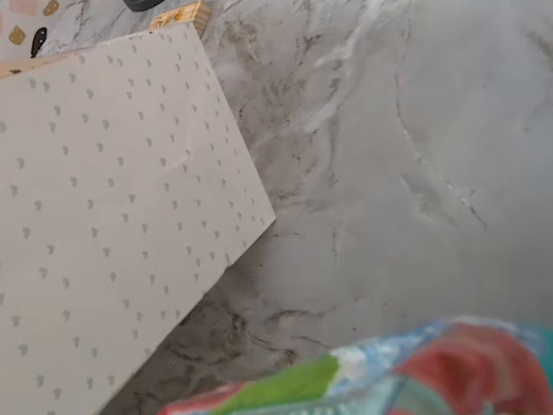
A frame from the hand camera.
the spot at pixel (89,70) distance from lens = 19.2 cm.
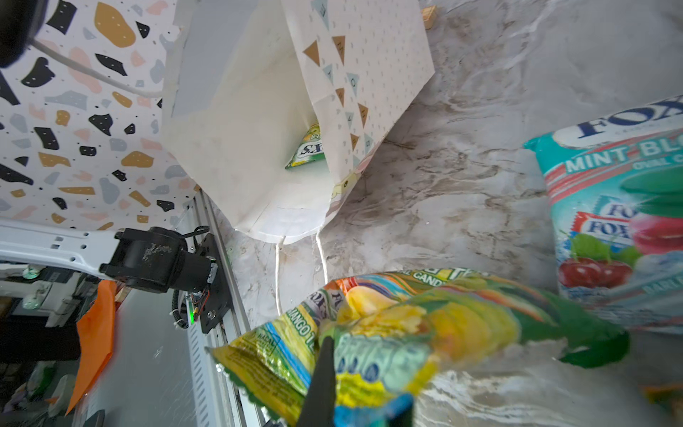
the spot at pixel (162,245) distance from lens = 37.0 cm.
